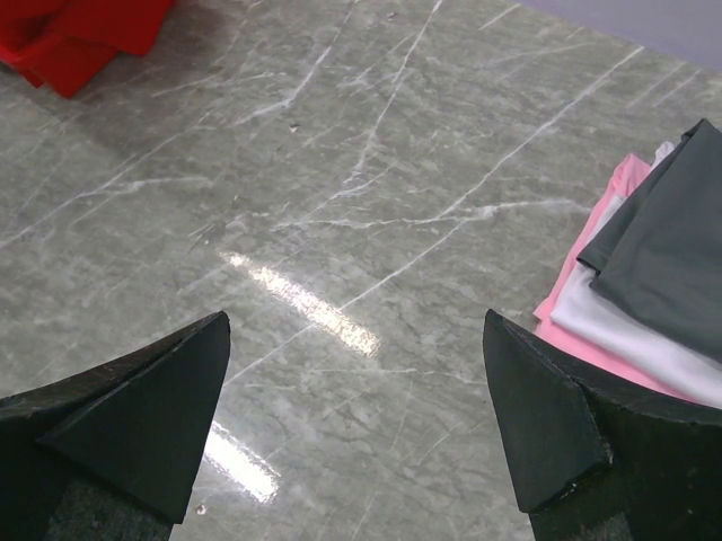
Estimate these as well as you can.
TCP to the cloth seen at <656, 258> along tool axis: 140 millimetres
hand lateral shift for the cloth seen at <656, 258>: Right by 222 millimetres
